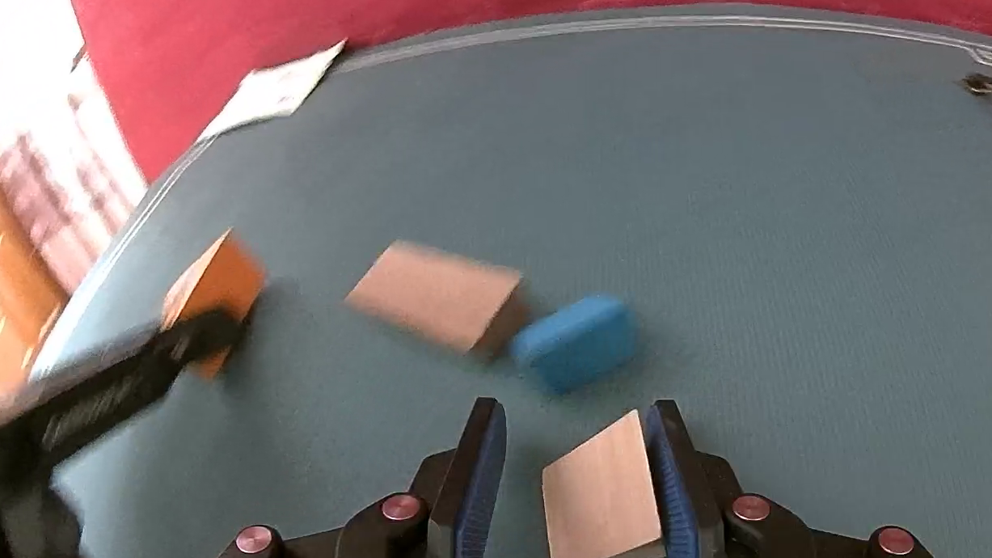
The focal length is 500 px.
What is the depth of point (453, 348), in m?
0.15
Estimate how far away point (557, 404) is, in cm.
14.0
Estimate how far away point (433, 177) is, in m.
0.23
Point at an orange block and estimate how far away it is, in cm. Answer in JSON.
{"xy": [227, 276], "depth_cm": 17.5}
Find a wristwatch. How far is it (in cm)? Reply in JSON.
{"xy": [981, 83], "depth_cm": 19.8}
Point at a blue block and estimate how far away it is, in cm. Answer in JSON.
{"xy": [581, 342], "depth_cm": 13.0}
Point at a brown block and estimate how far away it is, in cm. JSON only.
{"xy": [600, 499], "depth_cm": 10.1}
